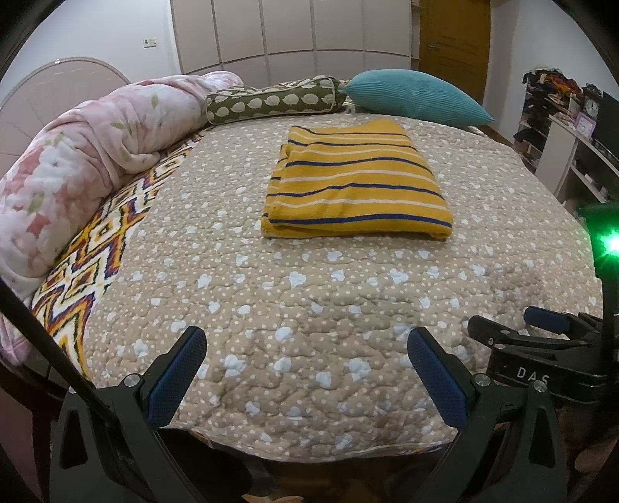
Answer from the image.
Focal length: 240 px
the spot at (182, 146) z distance from camera ... 56 centimeters.
range offset the spot at (486, 130) behind the spot at (365, 320) ... 179 centimeters.
point-to-point distance the spot at (182, 146)–the spot at (365, 320) ... 67 centimeters.
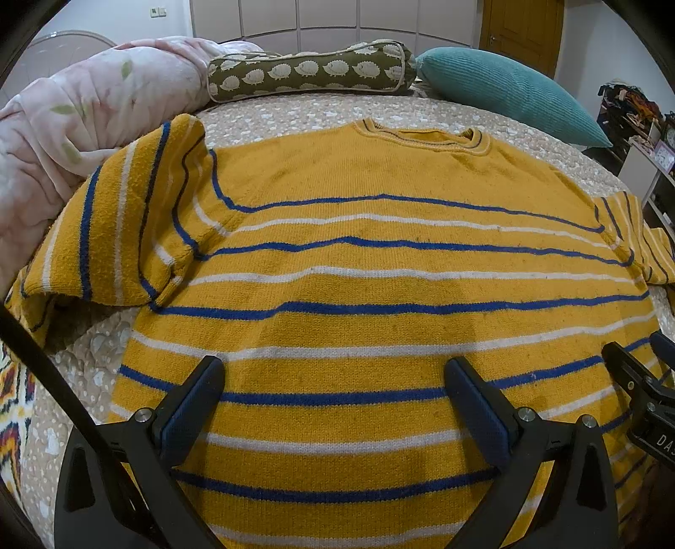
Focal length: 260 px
the spot at (314, 183) z distance from camera ... 18 centimeters.
range offset the spot at (352, 63) behind the spot at (468, 130) ... 8 centimeters.
point-to-point distance the spot at (411, 445)–the spot at (314, 183) ... 17 centimeters.
